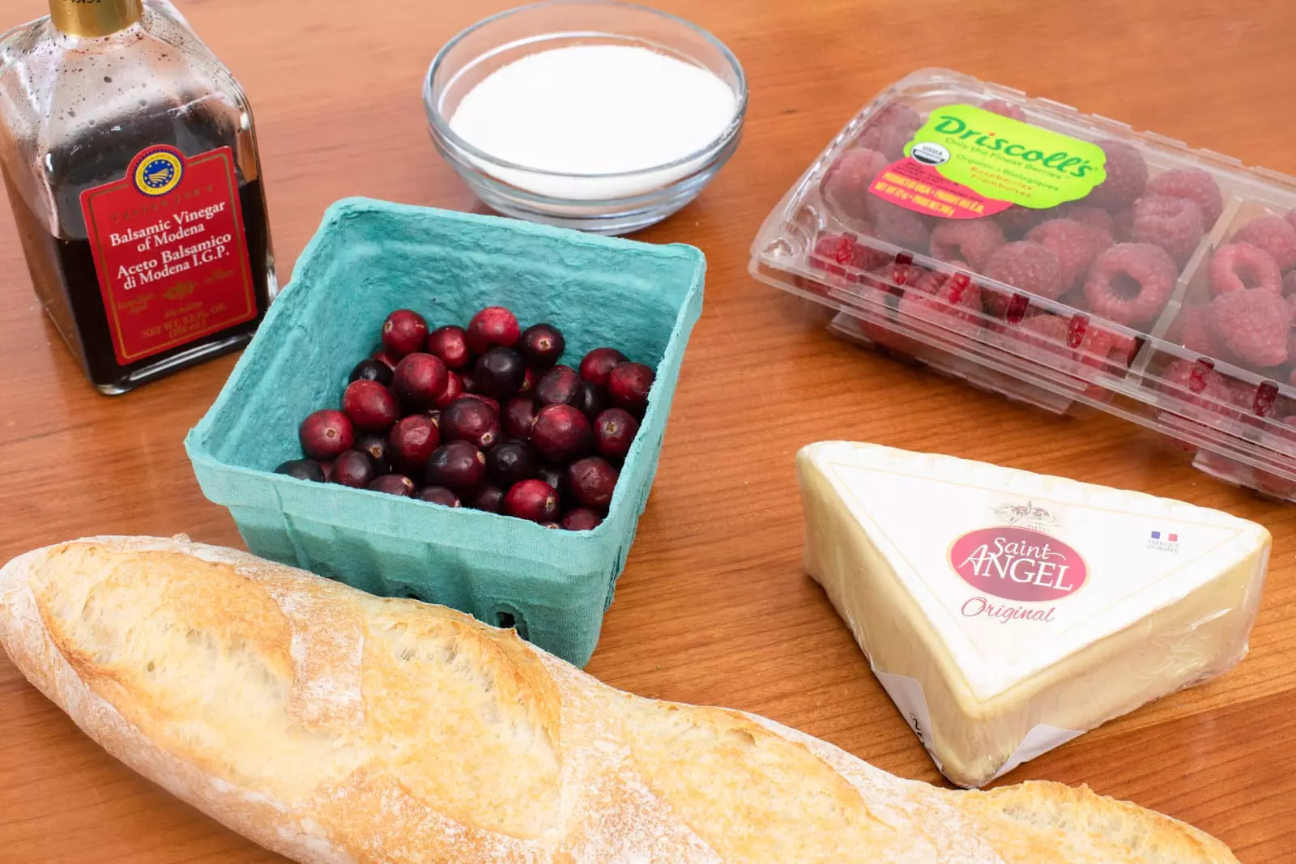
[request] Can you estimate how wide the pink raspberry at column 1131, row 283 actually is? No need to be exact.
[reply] 1 inch
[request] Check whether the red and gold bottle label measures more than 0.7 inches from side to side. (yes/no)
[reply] yes
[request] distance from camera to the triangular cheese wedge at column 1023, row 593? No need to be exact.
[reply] 20 inches
